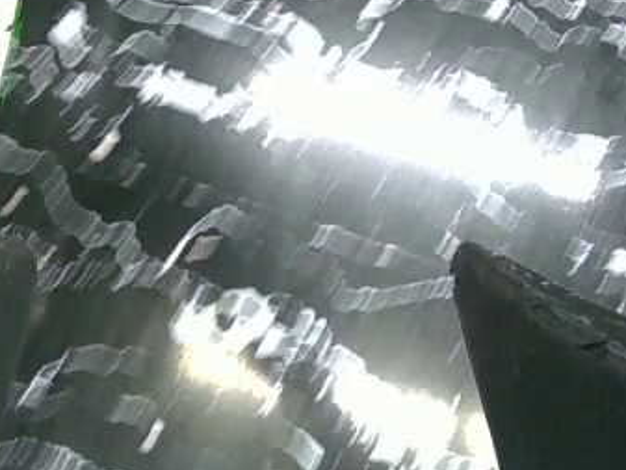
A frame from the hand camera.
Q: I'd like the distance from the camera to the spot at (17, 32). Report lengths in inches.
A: Close to 12.4 inches.
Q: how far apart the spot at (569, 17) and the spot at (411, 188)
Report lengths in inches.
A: I get 4.4 inches.
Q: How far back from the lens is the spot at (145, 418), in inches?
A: About 13.6 inches.
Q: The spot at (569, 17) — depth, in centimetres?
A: The depth is 34.6 centimetres.
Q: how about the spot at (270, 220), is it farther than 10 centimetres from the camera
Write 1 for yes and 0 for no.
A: 1
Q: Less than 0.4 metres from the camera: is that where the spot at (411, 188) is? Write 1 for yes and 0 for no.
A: 1
